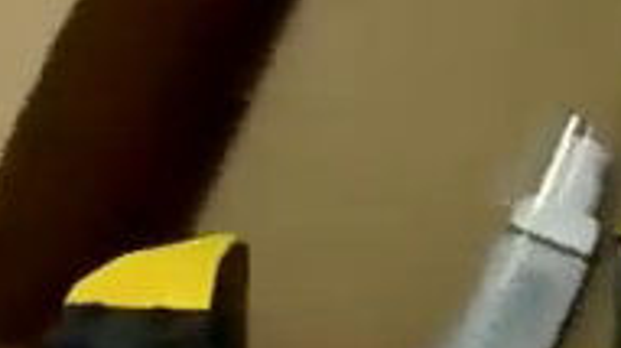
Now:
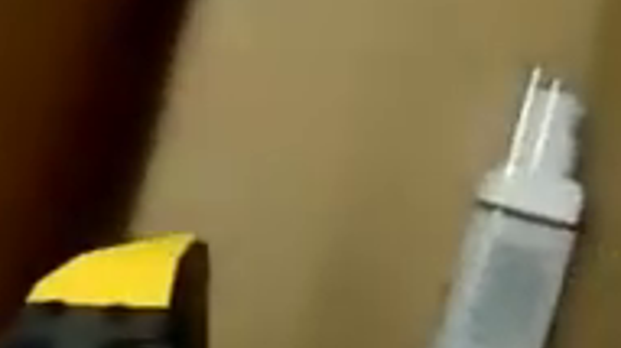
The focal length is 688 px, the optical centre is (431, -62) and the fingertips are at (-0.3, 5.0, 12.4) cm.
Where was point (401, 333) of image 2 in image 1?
[421, 336]
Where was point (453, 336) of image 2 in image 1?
[467, 343]
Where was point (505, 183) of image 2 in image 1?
[533, 212]
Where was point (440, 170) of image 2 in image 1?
[479, 195]
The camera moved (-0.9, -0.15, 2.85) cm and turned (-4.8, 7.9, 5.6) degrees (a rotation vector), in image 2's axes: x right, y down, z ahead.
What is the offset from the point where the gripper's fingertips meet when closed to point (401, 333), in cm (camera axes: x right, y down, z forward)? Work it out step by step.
In image 1: (421, 336)
Lens distortion: large, but it has little effect on this depth
Without the rotation = (421, 336) rotated by (4.8, -7.9, -5.6) degrees = (363, 269)
Disparity in y = 269 - 333 = -64 px
Pixels from centre = 269 - (-62) = 331 px
Depth = (focal length × move down - pixels from centre × move ahead) / disparity = (688 × (-0.15) - 331 × 2.85) / (-64) = (-103.2 - 943.35) / (-64) = -1046.55 / (-64) = 16.4 cm
Right of the camera ≈ -0.8 cm
Down from the camera ≈ 10.7 cm
From the fingertips = (right, down, depth) - fingertips = (-0.8, 10.7, 16.4) - (-0.3, 5.0, 12.4) = (-0.5, 5.7, 4.0) cm
Between the fingers? no
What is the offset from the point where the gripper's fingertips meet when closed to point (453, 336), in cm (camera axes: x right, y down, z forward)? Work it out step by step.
In image 1: (467, 343)
Lens distortion: large, but it has little effect on this depth
Without the rotation = (467, 343) rotated by (4.8, -7.9, -5.6) degrees = (407, 268)
Disparity in y = 268 - 336 = -68 px
Pixels from centre = 268 - (-62) = 330 px
Depth = (focal length × move down - pixels from centre × move ahead) / disparity = (688 × (-0.15) - 330 × 2.85) / (-68) = (-103.2 - 940.5) / (-68) = -1043.7 / (-68) = 15.3 cm
Right of the camera ≈ 0.6 cm
Down from the camera ≈ 10.0 cm
From the fingertips = (right, down, depth) - fingertips = (0.6, 10.0, 15.3) - (-0.3, 5.0, 12.4) = (0.9, 5.0, 2.9) cm
Between the fingers? no
